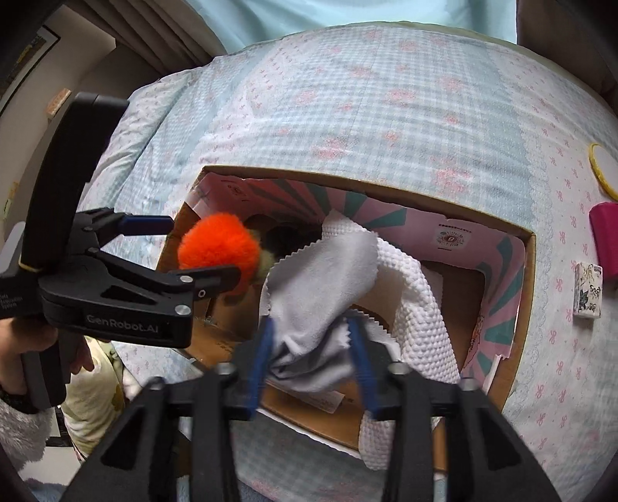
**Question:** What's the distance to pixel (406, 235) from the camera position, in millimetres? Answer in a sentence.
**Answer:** As far as I can tell, pixel (406, 235) is 181 mm from the camera.

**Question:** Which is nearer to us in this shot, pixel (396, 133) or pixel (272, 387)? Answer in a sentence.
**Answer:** Between pixel (272, 387) and pixel (396, 133), the nearer to the camera turns out to be pixel (272, 387).

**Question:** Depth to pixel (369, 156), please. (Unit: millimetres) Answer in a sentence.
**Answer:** The camera depth at pixel (369, 156) is 277 mm.

